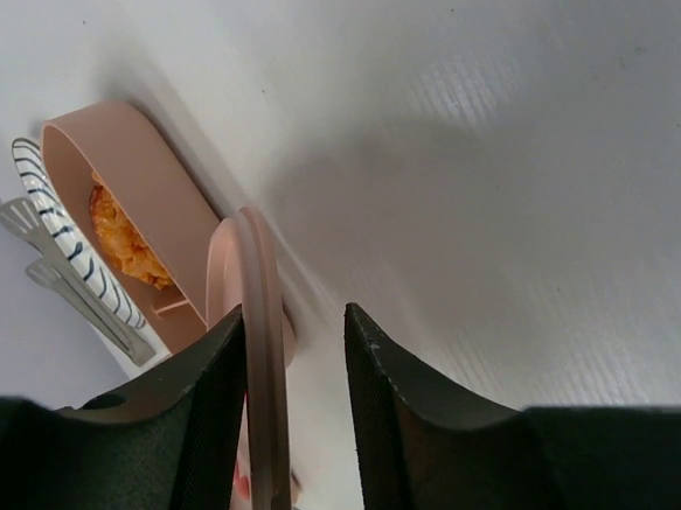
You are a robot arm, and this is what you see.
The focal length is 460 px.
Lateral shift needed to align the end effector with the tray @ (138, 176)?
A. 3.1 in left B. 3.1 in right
A
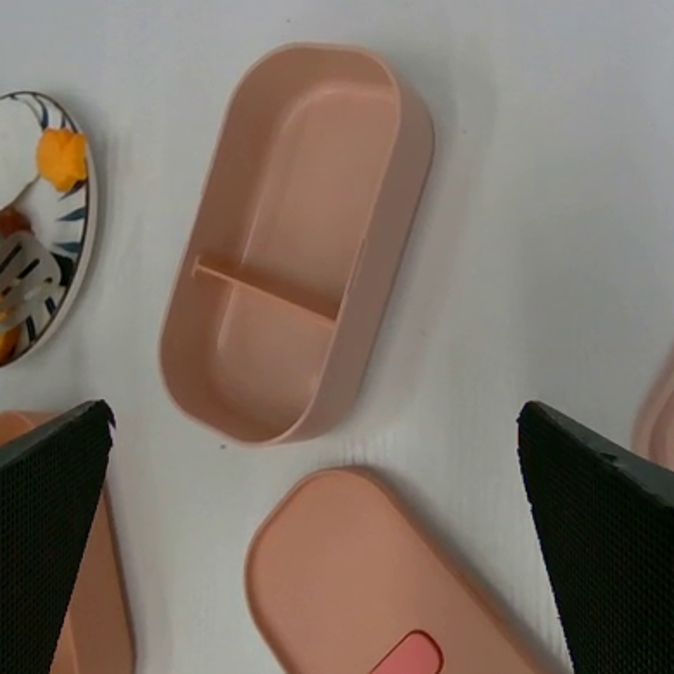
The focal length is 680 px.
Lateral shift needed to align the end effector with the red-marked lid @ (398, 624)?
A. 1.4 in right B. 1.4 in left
A
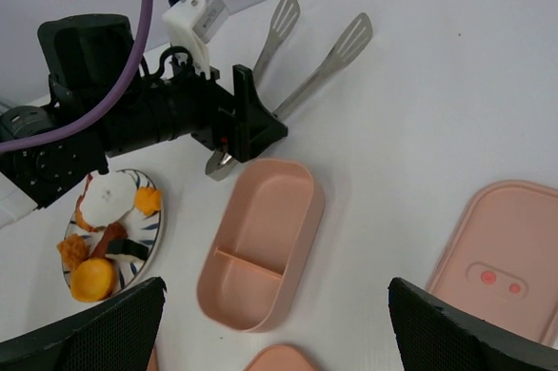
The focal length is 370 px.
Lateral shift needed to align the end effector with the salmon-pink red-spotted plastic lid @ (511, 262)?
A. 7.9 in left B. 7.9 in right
B
